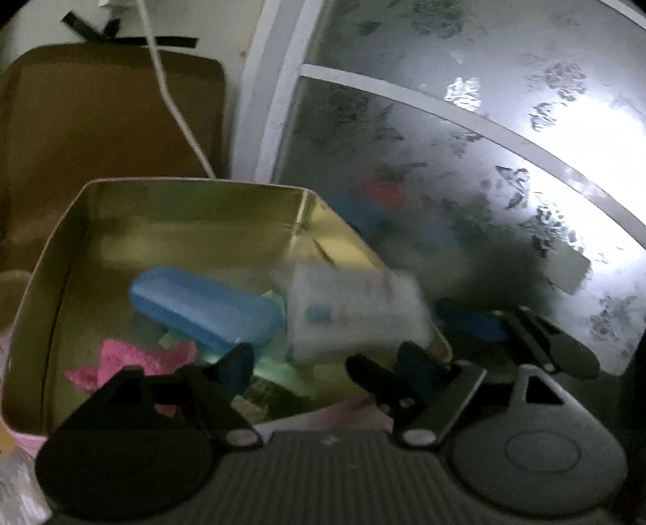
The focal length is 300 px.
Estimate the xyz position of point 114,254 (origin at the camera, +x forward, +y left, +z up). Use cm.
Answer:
(26.3, 23.3, 2.4)

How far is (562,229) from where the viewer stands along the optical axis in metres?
0.271

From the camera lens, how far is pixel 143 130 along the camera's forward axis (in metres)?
0.309

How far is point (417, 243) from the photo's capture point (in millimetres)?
399

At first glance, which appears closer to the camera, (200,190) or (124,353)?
(124,353)

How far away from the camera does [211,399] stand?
7.4cm

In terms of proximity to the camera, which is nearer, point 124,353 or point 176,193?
point 124,353

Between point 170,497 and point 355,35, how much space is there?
0.501 m

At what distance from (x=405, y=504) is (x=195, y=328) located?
19.0cm

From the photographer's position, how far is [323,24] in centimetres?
35.7

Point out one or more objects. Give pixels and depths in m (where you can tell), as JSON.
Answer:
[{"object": "gold tin", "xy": [73, 258], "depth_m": 0.224}, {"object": "white packet", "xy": [355, 311]}, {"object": "blue case", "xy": [202, 306], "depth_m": 0.204}]

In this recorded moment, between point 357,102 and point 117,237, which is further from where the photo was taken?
point 357,102

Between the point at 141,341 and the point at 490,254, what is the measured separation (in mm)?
383

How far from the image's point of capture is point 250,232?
1.269 ft

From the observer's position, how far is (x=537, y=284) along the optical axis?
12.17 inches

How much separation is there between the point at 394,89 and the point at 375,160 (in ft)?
0.348

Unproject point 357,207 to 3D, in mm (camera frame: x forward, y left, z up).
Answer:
(440, -39, 102)

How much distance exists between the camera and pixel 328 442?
56mm
